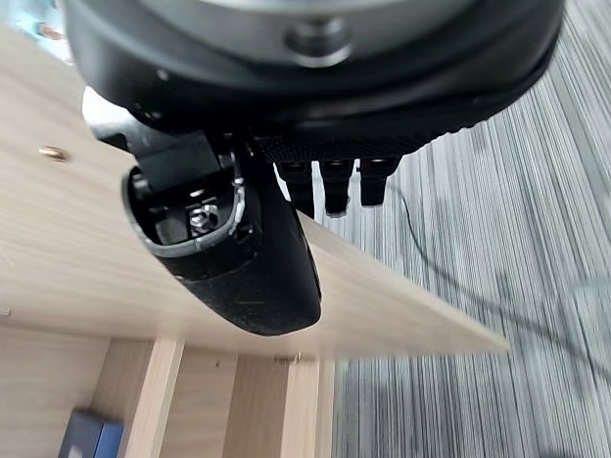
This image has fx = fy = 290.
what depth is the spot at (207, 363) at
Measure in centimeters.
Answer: 62.5
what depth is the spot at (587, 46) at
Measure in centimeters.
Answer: 63.0
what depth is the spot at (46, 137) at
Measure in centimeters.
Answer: 8.1
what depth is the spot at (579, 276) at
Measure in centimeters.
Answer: 50.4
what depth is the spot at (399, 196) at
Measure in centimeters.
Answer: 81.4
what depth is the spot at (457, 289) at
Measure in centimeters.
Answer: 62.6
